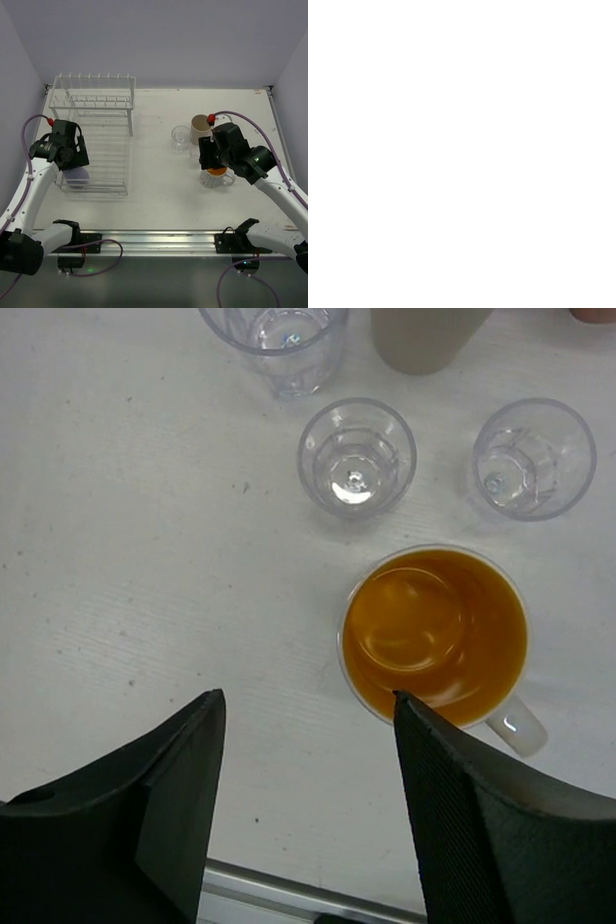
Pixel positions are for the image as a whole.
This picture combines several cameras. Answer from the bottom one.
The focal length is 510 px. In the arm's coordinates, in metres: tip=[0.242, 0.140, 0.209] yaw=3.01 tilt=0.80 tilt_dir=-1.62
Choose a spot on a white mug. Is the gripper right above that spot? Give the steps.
White mug: pixel (435, 636)
Where the gripper would land: (333, 627)
Gap right in the picture ~ 0.068 m
Gap up in the picture ~ -0.004 m
Picture right, in the arm's axes = (cos(yaw), sin(yaw)) = (cos(3.01), sin(3.01)) = (-0.991, 0.131)
Picture up, in the arm's axes = (-sin(yaw), cos(yaw)) = (-0.131, -0.991)
Move = gap right * picture right + gap up * picture up = 0.068 * (-0.991, 0.131) + (-0.004) * (-0.131, -0.991) = (-0.067, 0.013) m
Goal = tip + move = (0.242, 0.140) + (-0.067, 0.013) = (0.175, 0.153) m
Distance to move = sqrt((-0.067)**2 + 0.013**2) = 0.068 m
Lined up (within 0.02 m)? 0.068 >= 0.02, so no
